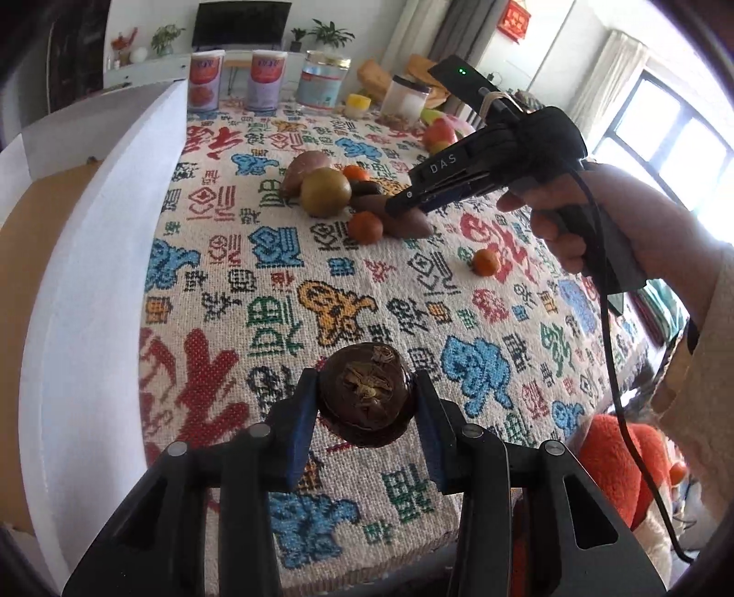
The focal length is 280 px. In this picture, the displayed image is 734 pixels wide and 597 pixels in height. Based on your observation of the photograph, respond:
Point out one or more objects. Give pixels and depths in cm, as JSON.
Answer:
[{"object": "round olive-green fruit", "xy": [325, 192], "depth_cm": 24.1}, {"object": "dark brown fruit", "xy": [365, 395], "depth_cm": 10.1}, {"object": "patterned woven tablecloth", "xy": [285, 294], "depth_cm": 20.7}]

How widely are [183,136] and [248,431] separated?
0.376 meters

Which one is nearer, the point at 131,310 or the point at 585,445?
the point at 131,310

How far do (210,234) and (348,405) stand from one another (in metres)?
0.200

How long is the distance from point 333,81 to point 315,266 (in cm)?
40.2

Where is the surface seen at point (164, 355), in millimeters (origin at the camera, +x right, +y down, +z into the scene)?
(-131, 34, 151)

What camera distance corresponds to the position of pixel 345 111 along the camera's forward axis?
1.575ft

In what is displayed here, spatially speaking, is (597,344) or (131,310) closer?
(131,310)

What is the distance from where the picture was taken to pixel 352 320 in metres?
0.212

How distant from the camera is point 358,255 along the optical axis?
25.2cm

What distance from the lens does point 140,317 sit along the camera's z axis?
156 millimetres

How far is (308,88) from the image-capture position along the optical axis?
1.313 ft

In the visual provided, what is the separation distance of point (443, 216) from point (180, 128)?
1.132 ft

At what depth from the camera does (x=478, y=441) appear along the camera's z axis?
7.0cm

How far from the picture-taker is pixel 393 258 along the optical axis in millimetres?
266

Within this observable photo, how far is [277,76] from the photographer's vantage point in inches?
14.09

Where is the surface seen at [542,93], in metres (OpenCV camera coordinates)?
(1.890, -2.222, 1.905)

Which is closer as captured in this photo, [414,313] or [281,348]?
[281,348]
